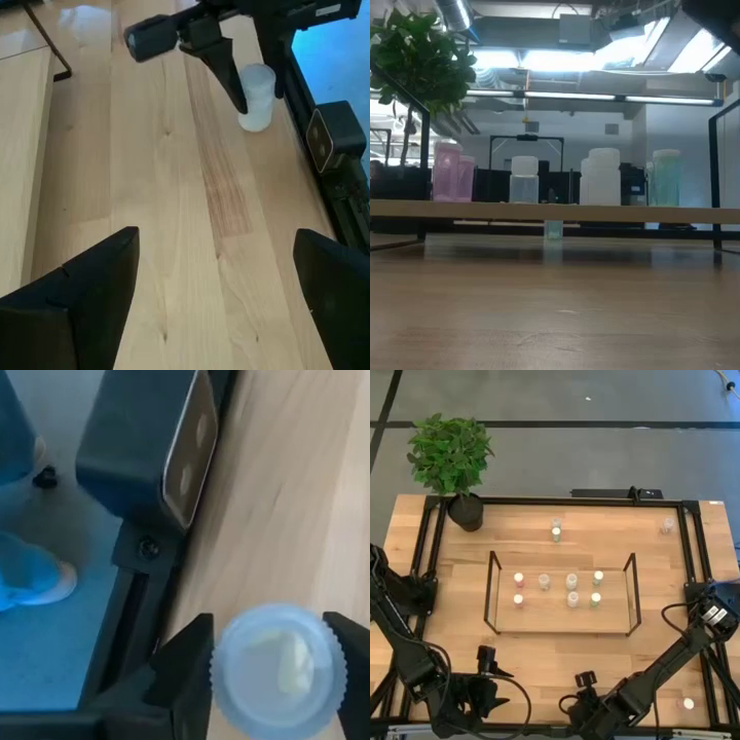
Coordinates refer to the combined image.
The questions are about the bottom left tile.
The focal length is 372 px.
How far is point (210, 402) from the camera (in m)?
0.12
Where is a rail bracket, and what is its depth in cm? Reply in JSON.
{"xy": [180, 439], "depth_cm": 10.4}
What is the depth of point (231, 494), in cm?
15.7
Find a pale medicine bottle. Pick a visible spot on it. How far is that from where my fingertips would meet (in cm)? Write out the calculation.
Where the fingertips would meet: at (274, 631), depth: about 10.9 cm
Pale medicine bottle: at (277, 672), depth: about 8.2 cm
Ahead = object depth - fingertip depth = 8.2 - 10.9 = -2.7 cm
Right of the fingertips: about -0.2 cm
Down from the fingertips: about 0.5 cm
Straight-line distance = sqrt(ahead^2 + right^2 + down^2) = sqrt((-2.7)^2 + (-0.2)^2 + 0.5^2) = 2.8 cm
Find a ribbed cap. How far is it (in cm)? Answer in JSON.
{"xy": [221, 670], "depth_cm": 8.4}
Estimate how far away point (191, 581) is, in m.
0.15
